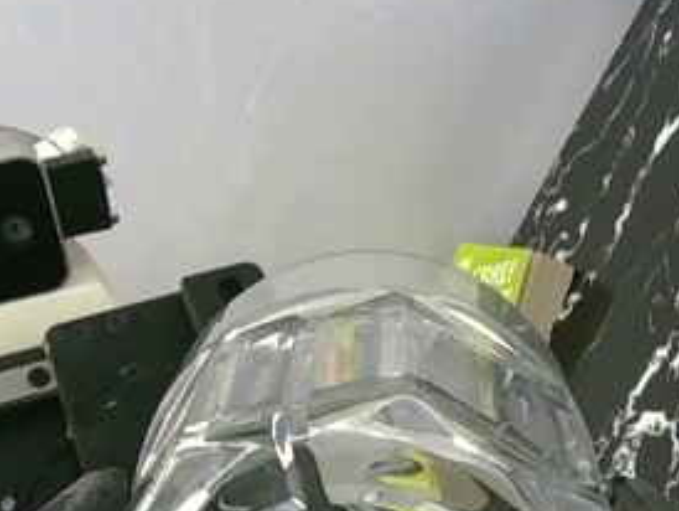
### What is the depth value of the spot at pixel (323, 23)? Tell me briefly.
Maybe 69.8 cm.

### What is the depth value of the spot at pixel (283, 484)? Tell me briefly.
Maybe 10.5 cm.

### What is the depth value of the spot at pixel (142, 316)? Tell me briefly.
Maybe 26.5 cm.

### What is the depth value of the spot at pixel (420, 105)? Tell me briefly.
Maybe 72.7 cm.

